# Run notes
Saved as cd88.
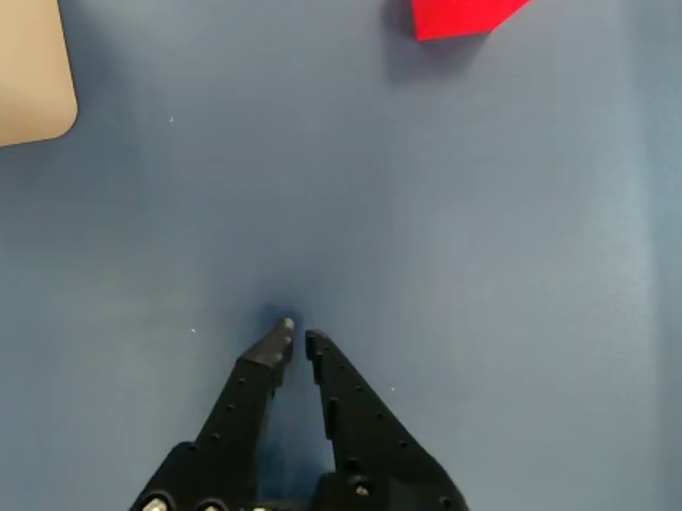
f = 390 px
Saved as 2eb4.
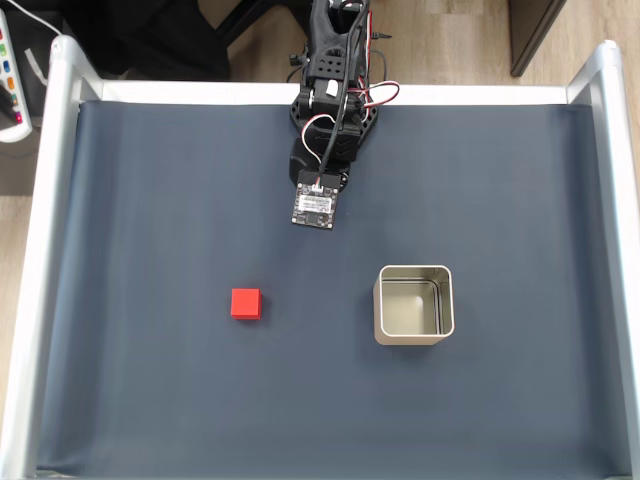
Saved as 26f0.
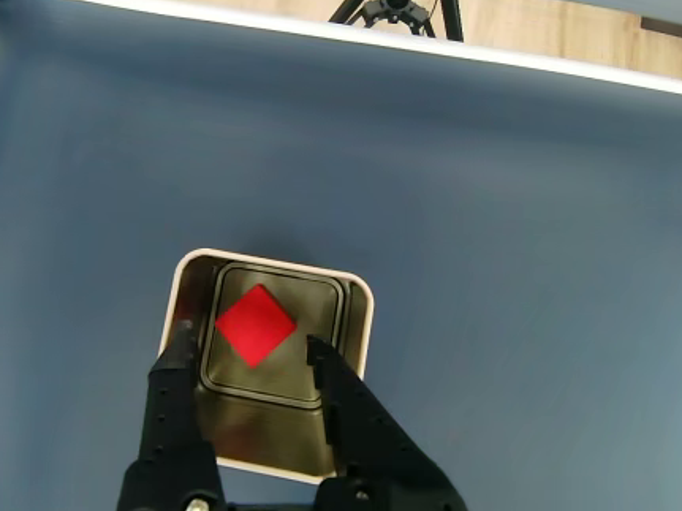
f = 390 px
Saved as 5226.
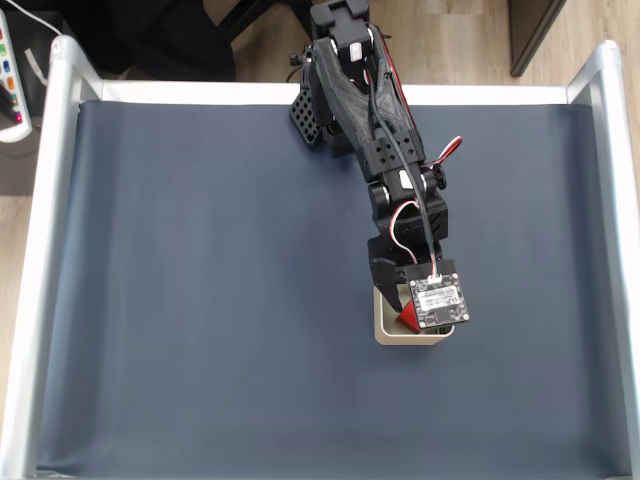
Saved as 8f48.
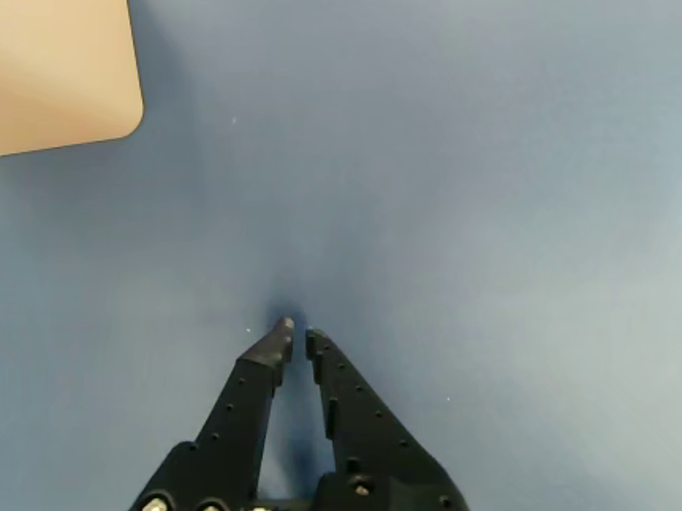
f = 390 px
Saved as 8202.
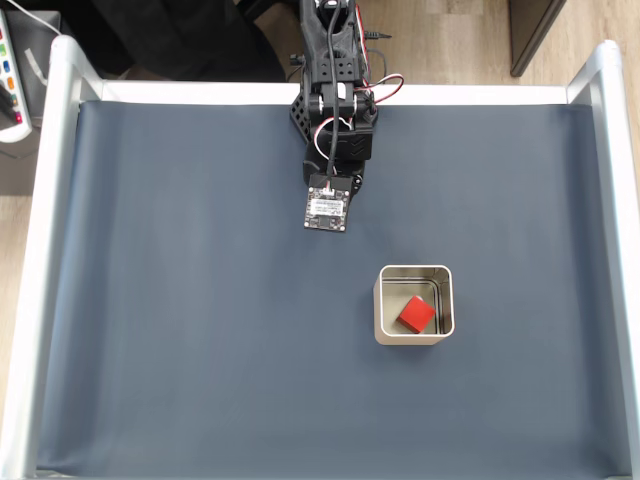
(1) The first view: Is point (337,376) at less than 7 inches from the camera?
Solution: Yep
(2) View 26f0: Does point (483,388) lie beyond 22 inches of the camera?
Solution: Nope
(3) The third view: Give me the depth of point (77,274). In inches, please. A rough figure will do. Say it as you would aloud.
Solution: Eight inches
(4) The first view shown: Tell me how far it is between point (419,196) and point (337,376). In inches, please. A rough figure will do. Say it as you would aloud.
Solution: Three inches
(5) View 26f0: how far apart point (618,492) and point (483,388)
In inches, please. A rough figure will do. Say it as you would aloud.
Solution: Three inches
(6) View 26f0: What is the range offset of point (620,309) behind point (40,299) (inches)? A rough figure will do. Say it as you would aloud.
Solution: Two inches
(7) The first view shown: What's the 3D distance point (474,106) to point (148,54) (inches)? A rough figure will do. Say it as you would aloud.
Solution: Five inches
